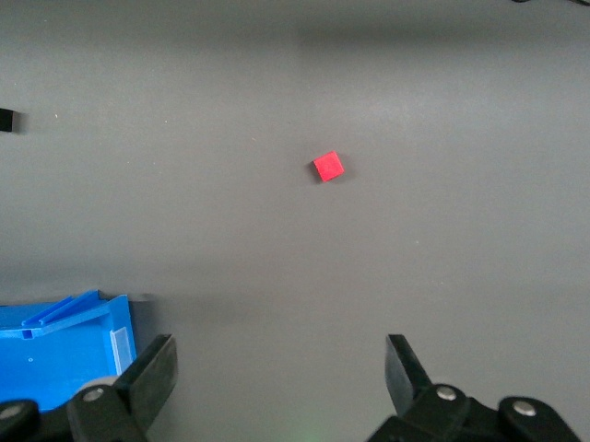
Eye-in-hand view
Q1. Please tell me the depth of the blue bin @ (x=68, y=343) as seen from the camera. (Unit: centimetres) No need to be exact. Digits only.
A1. 63

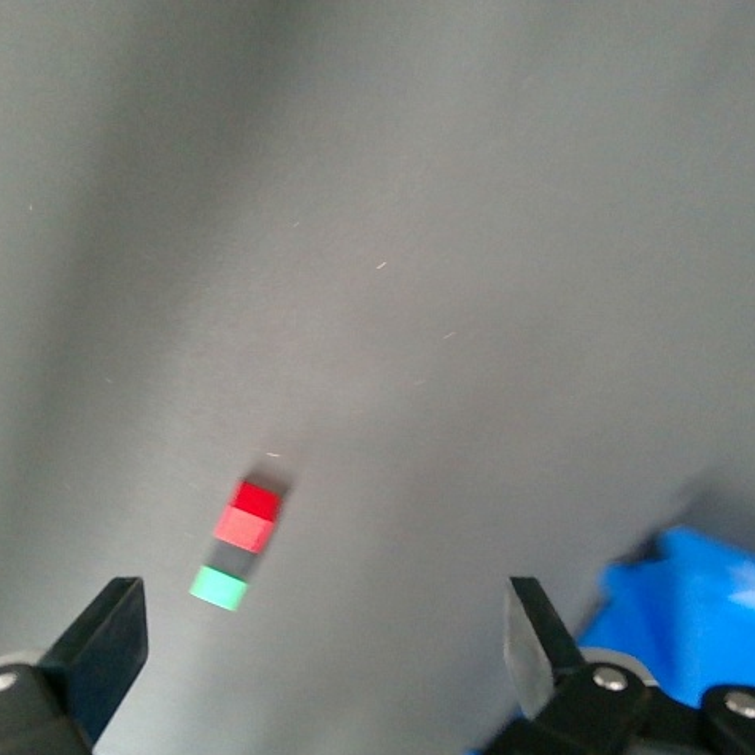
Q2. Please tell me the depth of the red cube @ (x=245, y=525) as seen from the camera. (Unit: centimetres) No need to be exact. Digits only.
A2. 48

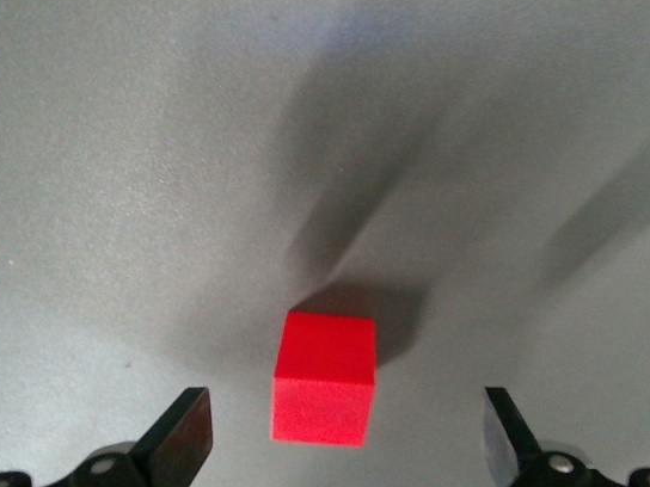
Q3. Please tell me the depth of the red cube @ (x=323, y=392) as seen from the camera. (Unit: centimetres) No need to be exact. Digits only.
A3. 16

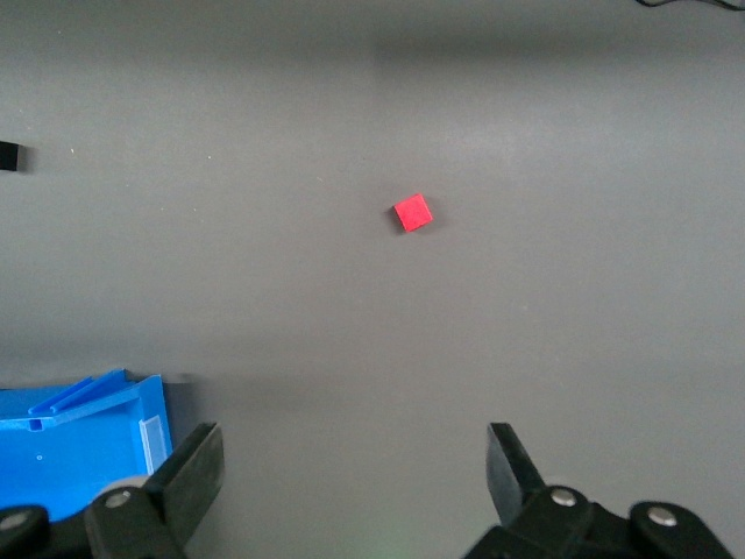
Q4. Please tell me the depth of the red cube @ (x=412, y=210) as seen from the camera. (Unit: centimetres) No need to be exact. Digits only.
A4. 55

